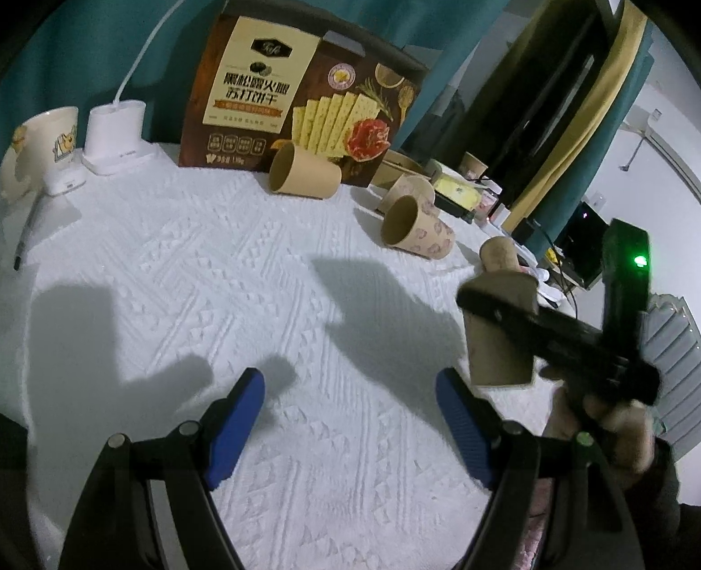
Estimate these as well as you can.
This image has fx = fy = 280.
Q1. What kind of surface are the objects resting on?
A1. The objects are resting on a surface covered with a white, textured cloth.

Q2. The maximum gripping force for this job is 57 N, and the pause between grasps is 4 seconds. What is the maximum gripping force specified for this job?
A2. The maximum gripping force specified for this job is 57 N.

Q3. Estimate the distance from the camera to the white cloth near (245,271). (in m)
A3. ~0.223 m

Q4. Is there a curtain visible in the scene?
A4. Yes, a curtain is visible in the background.

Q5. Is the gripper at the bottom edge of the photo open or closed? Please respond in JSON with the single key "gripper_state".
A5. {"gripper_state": "open"}

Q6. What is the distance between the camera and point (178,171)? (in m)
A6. ~0.284 m

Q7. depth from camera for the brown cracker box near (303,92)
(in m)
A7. ~0.298 m

